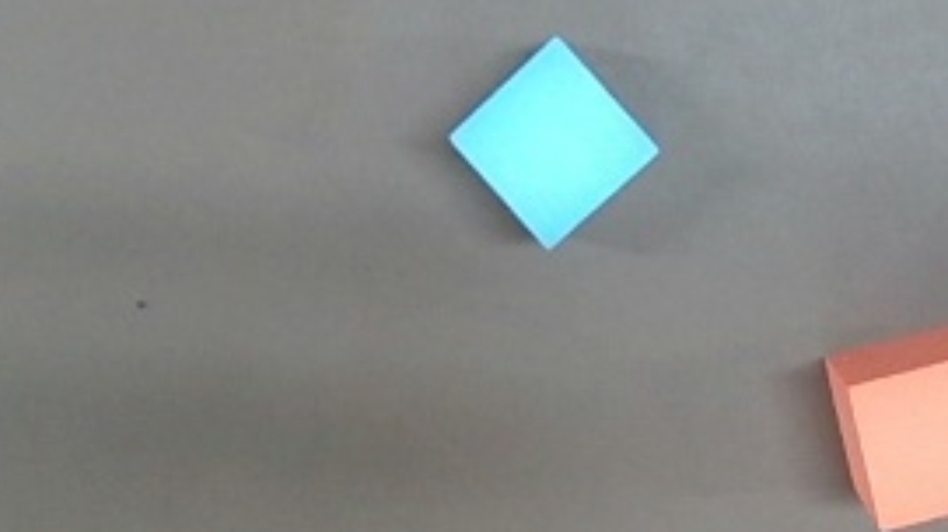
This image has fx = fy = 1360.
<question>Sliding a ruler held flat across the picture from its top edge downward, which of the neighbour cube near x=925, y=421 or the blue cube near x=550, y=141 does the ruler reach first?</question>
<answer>The blue cube.</answer>
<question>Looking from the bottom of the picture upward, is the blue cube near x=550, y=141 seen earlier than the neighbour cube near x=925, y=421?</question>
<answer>No.</answer>
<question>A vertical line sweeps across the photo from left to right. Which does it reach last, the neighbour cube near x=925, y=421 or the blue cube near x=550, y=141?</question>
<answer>The neighbour cube.</answer>
